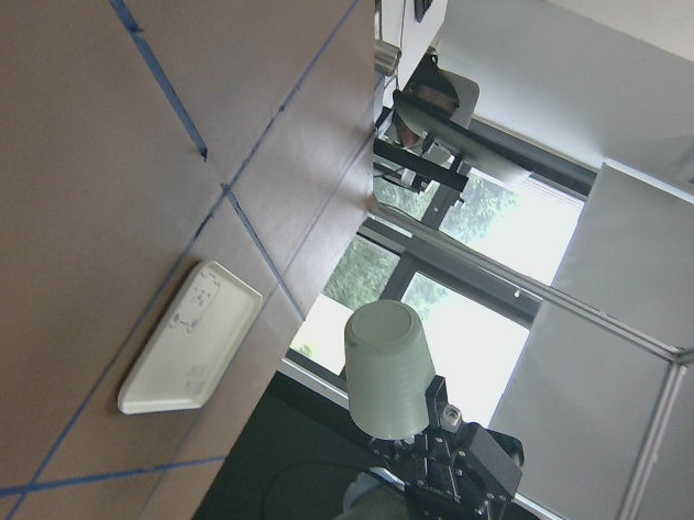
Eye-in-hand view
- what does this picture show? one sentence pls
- A tilted view of a black gripper with a pale green cup beside a blue-lined brown table that has a cream tray on it, with bright windows behind.
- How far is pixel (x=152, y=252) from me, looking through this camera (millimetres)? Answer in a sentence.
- Pixel (x=152, y=252) appears at a camera distance of 561 mm.
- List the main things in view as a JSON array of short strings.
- ["pale green cup", "black gripper", "cream tray", "brown tabletop", "blue lines on the tabletop", "windows", "white panels", "metal rail"]
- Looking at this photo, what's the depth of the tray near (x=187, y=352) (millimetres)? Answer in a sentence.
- The distance between the lens and the tray near (x=187, y=352) is 773 mm.
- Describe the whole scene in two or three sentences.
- The view is tilted, with a brown tabletop marked with blue lines on the left and a shallow cream tray resting on it. A black gripper at the lower right is at a pale green cup. Behind that are dark-framed windows with greenery outside, plus white panels and a metal rail.
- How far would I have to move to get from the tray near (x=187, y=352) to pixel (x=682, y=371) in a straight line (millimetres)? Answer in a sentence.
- The estimated distance from pixel (x=682, y=371) to the tray near (x=187, y=352) is 1191 mm.
